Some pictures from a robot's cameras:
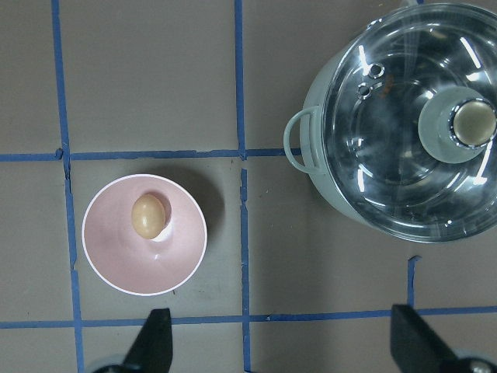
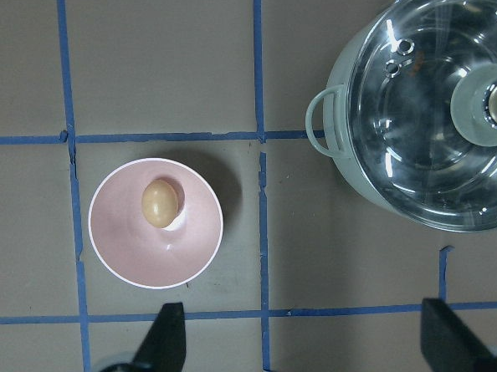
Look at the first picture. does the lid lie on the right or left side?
right
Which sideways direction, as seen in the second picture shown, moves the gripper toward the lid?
right
